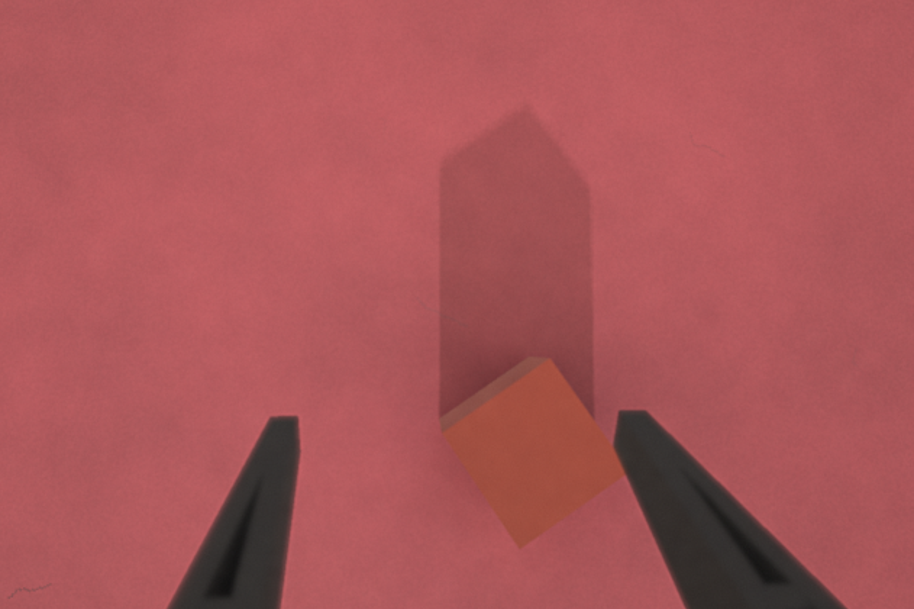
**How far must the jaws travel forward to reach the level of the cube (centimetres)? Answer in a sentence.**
Looking down the gripper's axis, the fingertips are behind the cube by 2.6 cm.

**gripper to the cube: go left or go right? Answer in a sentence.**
To line up with the cube, the gripper must shift right.

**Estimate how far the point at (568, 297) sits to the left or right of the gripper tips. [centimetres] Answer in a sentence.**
Centering the tool tip on the point at (568, 297) calls for a sideways translation of 3.2 cm right.

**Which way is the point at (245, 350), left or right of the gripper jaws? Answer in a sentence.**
To bring the tool in line with the point at (245, 350), nudge it left.

